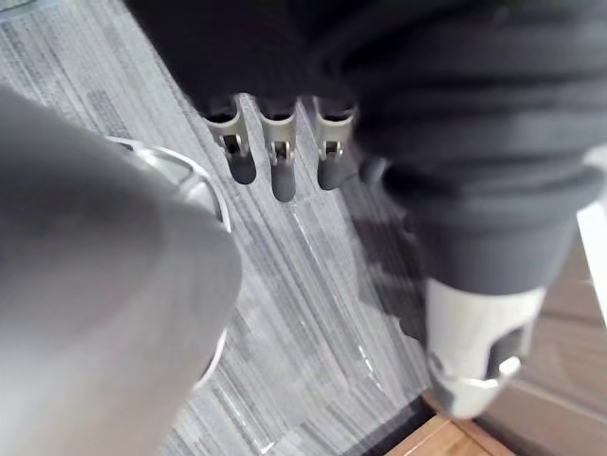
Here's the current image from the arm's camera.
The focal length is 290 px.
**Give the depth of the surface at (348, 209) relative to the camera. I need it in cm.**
Roughly 65.7 cm

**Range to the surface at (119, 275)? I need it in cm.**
Roughly 13.3 cm

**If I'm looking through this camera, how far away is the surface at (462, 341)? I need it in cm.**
Roughly 8.3 cm

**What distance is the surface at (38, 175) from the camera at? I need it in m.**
Roughly 0.121 m

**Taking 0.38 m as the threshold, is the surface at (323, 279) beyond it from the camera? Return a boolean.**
True

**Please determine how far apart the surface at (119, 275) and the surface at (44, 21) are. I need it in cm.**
Roughly 55.9 cm

